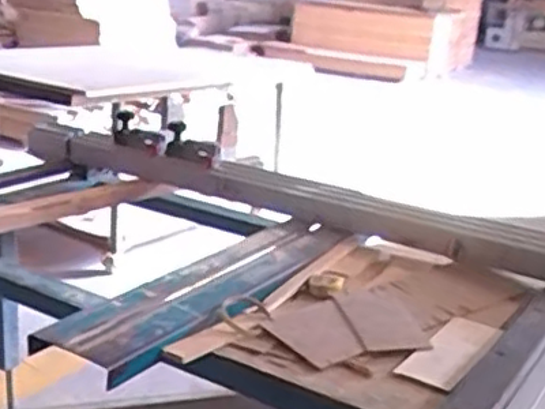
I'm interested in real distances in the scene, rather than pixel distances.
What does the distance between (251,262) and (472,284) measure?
1.268 ft

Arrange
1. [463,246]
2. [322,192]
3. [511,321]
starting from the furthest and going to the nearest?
[322,192] → [463,246] → [511,321]

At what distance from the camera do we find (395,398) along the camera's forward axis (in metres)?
1.010

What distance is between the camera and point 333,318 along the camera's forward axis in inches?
46.71

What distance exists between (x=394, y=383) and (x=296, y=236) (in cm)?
52.9

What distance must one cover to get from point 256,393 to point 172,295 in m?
0.221

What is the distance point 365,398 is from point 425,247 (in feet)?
1.597

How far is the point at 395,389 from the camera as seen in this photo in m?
1.031

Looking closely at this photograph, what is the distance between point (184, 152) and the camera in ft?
5.626

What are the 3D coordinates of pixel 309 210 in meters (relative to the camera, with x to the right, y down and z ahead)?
(0.075, 0.013, 1.573)

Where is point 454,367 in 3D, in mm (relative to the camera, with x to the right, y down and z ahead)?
(249, 223, 1077)

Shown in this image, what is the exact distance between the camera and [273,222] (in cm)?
162.8

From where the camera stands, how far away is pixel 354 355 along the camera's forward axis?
1102 mm

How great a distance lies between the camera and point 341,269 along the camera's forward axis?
4.666 ft

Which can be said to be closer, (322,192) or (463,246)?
(463,246)

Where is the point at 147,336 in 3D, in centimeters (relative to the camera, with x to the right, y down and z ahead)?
(-17.0, 18.0, 106.3)

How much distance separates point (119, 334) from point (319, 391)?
27.9 centimetres

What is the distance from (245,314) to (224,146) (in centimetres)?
61.5

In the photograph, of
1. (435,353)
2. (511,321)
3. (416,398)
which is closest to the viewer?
(416,398)

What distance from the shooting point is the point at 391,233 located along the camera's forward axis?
145.7 centimetres

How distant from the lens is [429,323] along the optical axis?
121.4 cm

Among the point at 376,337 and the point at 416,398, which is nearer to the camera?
the point at 416,398

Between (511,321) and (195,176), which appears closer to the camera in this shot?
(511,321)
